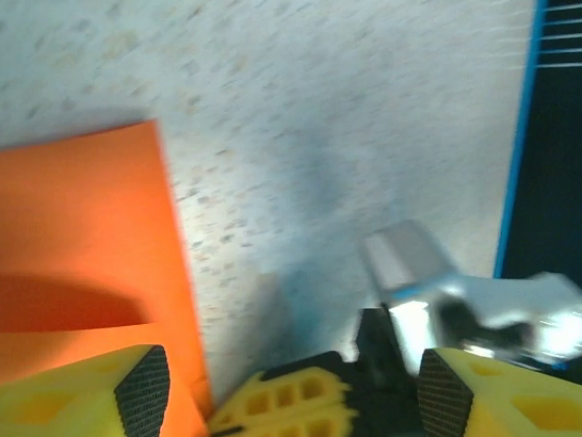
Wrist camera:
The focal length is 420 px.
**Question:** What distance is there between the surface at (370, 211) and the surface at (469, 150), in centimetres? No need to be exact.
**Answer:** Estimated: 19 cm.

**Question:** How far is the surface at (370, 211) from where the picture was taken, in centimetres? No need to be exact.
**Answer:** Maybe 26 cm.

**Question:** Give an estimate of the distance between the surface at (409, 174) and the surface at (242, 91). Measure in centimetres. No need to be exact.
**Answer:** Estimated: 17 cm.

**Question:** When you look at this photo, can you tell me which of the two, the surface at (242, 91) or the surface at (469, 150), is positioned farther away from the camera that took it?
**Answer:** The surface at (469, 150).

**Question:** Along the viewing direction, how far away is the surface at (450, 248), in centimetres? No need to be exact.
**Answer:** Its depth is about 40 cm.

